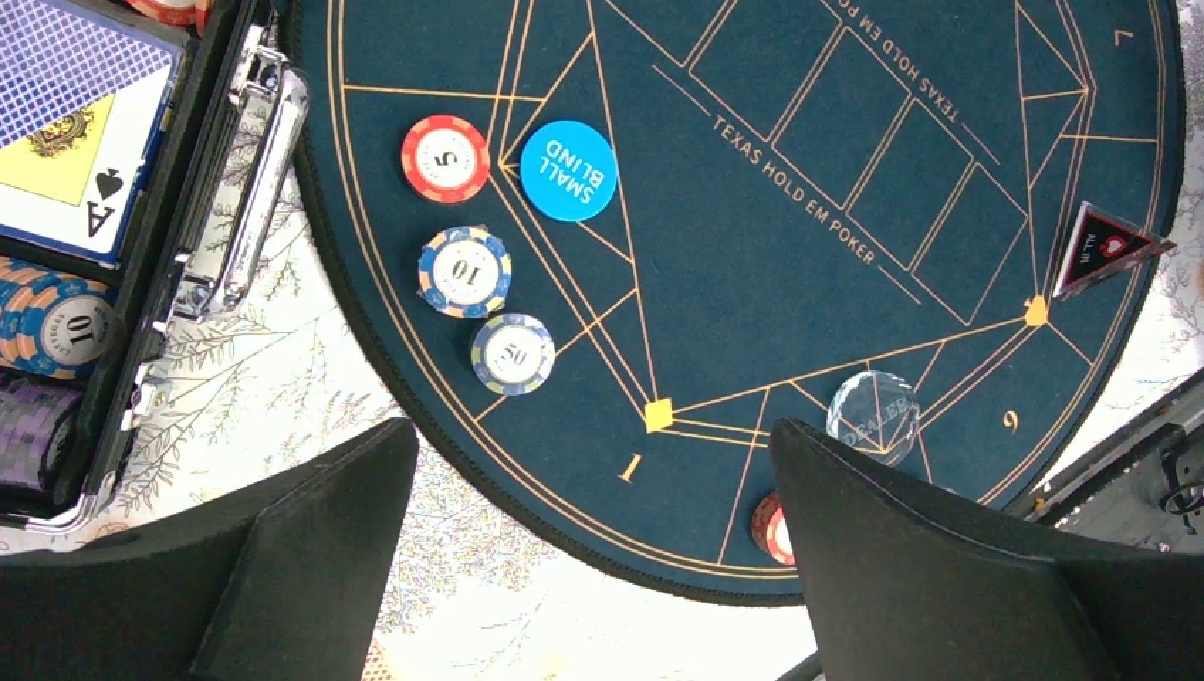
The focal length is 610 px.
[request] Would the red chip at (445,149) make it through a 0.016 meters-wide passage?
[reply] No
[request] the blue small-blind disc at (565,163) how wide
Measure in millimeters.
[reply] 50
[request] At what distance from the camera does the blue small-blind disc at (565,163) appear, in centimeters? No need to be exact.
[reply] 31
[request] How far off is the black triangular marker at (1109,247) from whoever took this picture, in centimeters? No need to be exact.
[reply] 41
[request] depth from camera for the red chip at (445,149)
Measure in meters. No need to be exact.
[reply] 0.28
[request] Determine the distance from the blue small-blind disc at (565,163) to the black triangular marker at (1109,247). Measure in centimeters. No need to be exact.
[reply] 38
